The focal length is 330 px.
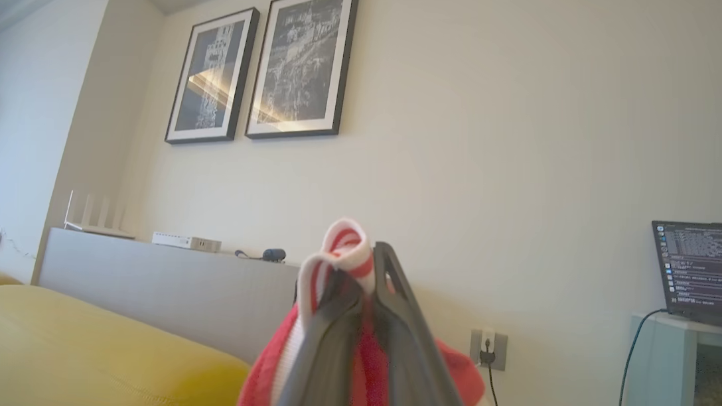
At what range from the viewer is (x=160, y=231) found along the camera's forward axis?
1410 mm

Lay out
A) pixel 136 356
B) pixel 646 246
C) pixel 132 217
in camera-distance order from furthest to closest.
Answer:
pixel 132 217, pixel 646 246, pixel 136 356

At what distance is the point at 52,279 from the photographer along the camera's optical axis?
1291 millimetres

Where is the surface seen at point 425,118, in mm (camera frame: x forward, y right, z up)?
(1023, 199, 262)

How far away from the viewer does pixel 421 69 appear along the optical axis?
106.4cm

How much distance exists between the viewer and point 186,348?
0.668 meters

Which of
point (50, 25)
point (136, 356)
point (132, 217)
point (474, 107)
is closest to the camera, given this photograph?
point (136, 356)

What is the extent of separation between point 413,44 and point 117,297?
1301mm

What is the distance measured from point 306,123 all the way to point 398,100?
32.2 centimetres

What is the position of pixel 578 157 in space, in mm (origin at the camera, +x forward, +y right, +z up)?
(833, 564, 118)

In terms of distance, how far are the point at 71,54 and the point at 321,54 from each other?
4.424 feet

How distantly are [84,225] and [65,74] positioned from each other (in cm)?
74.9

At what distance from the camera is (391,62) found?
1.117 metres

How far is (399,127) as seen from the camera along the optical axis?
1052 millimetres

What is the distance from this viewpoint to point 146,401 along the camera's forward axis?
51.9cm

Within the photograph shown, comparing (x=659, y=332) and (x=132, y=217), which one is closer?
(x=659, y=332)

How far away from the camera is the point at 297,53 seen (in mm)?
1232

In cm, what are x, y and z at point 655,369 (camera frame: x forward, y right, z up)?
(60.1, 59.7, -33.6)

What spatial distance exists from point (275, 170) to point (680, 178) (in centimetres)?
117.6

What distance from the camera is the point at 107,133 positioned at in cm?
154.6

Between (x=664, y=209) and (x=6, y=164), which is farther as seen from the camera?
(x=6, y=164)

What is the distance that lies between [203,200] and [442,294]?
101.4 centimetres

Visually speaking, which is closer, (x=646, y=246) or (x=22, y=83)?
(x=646, y=246)
